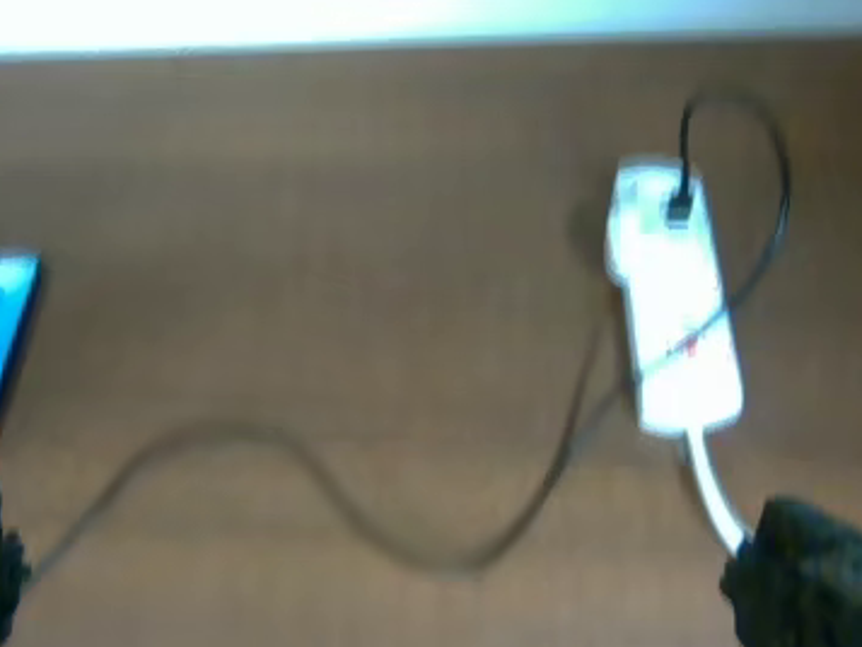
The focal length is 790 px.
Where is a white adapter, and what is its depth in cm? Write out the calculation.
Location: (665, 269)
Endpoints: (627, 302), (719, 284)
Size in the image = √((719 - 627)² + (302 - 284)²) = 94 px
Real size ≈ 6.8 cm
Depth = focal length · real size / size in the image = 790 · 6.8 / 94 = 57.1 cm
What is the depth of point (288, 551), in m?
0.501
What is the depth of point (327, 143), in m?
0.709
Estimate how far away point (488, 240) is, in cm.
63.4
